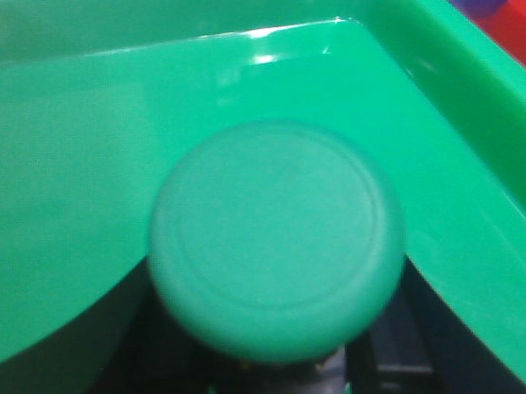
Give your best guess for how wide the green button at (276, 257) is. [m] 0.037m
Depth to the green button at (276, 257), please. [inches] 2.6in
